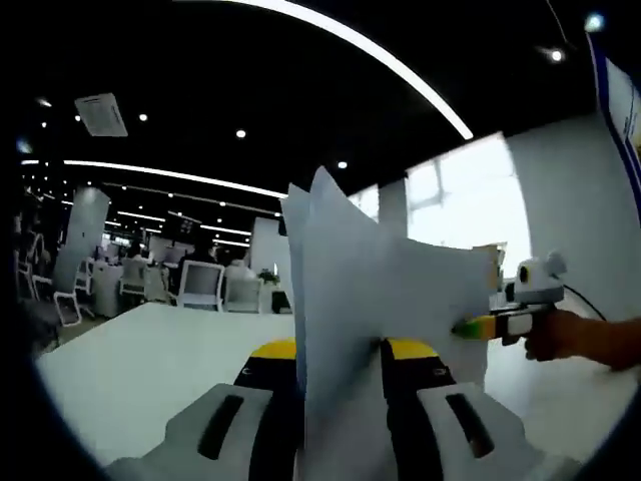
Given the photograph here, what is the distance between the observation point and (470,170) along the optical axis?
231.1 centimetres

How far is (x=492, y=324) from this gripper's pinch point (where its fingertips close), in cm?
20.5

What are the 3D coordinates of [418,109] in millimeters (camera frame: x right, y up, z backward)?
(1015, 1697, -2213)

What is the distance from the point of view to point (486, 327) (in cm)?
19.3

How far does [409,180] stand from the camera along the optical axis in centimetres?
321.8

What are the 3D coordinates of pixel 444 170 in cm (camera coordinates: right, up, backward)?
(151.3, 101.5, -267.5)

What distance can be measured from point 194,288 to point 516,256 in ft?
10.686

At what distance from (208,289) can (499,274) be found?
8.324ft

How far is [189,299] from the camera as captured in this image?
4.783 feet

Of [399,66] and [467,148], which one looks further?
[467,148]

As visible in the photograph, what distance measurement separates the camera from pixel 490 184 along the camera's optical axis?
6.749 ft

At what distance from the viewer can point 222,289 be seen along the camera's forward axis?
1.979 m

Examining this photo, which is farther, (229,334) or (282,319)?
(282,319)

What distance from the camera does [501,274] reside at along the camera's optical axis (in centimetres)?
132.4

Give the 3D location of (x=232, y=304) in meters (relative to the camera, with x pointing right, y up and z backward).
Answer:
(-1.180, -0.697, -2.045)

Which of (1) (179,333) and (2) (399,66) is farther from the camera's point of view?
(2) (399,66)

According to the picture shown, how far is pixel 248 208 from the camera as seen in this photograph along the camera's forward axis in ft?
16.818

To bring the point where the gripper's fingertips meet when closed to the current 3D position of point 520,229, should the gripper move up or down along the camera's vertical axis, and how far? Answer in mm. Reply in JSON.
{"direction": "up", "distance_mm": 172}

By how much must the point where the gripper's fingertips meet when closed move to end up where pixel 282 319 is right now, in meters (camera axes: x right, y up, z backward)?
(-0.234, -0.275, -0.693)

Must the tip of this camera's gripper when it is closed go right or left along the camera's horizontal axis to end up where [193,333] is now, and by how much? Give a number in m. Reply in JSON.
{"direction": "left", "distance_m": 0.385}

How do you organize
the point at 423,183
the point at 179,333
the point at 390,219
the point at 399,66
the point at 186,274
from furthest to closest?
the point at 390,219 > the point at 423,183 > the point at 186,274 > the point at 399,66 > the point at 179,333

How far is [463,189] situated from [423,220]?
760 mm

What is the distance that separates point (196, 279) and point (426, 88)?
8.911ft

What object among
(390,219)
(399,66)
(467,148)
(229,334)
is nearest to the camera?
(229,334)

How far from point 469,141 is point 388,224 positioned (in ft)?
6.171

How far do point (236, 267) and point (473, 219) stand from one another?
9.538 feet

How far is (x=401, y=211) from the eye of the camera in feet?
10.630
